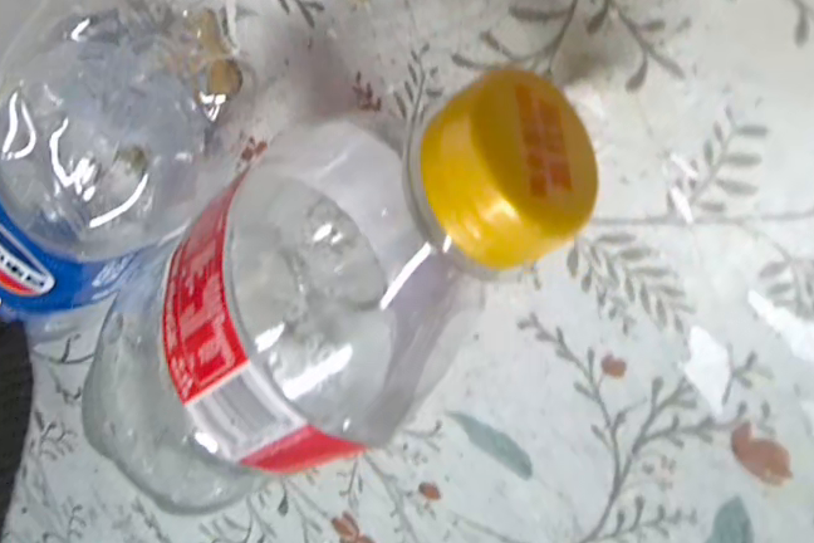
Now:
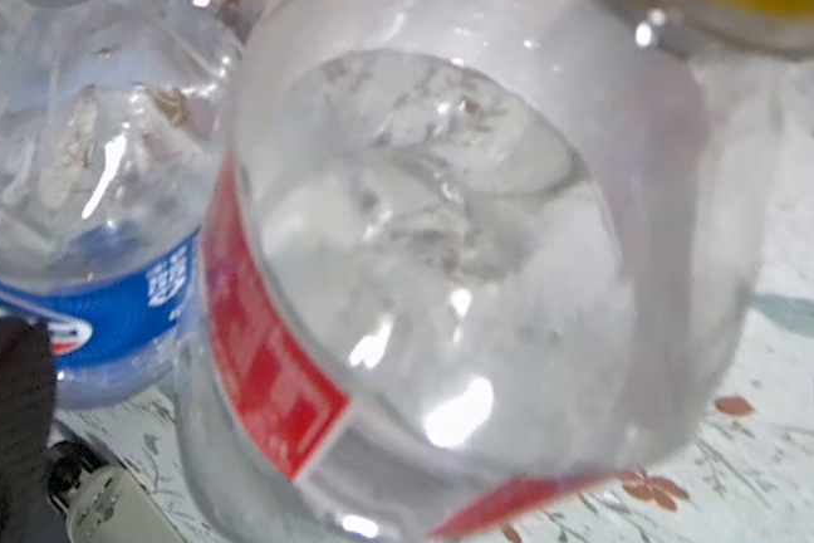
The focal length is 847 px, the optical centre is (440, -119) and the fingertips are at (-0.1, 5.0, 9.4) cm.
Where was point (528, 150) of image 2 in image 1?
[360, 274]
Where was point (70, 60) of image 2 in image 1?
[136, 128]
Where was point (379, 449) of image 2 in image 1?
[250, 390]
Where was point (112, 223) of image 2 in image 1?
[118, 226]
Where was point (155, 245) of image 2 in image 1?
[117, 248]
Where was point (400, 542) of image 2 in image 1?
[227, 459]
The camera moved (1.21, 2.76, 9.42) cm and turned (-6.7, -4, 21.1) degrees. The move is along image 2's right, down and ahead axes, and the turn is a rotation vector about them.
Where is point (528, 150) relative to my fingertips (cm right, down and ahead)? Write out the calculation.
In image 1: (360, 274)
Lens distortion: small, but non-square pixels can throw off triangulation
Depth by eye ≈ 7.3 cm
Right of the camera = (x - centre x) × depth / focal length = (528 - 440) × 7.3 / 847 = 0.8 cm
Down from the camera = (y - centre y) × depth / focal length = (150 - (-119)) × 7.3 / 847 = 2.3 cm
Offset = (right, down, depth) - fingertips = (0.8, 2.3, 7.3) - (-0.1, 5.0, 9.4) = (0.9, -2.7, -2.1) cm
Would the fingertips close on that exact spot? no
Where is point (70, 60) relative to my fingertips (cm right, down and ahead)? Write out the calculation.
In image 1: (136, 128)
Lens distortion: small
Without the rotation = (136, 128) rotated by (6.7, 4, -21.1) degrees = (294, 99)
Parallax in x = 294 - 70 = 224 px
Pixels from centre = 294 - 440 = -146 px
Depth = (focal length × move right - pixels from centre × move ahead) / parallax = (847 × 1.21 - (-146) × 9.42) / 224 = (1024.87 - (-1375.32)) / 224 = 2400.19 / 224 = 10.7 cm
Right of the camera ≈ -4.7 cm
Down from the camera ≈ 2.1 cm
Offset = (right, down, depth) - fingertips = (-4.7, 2.1, 10.7) - (-0.1, 5.0, 9.4) = (-4.6, -2.9, 1.3) cm
Would the fingertips close on that exact spot? no
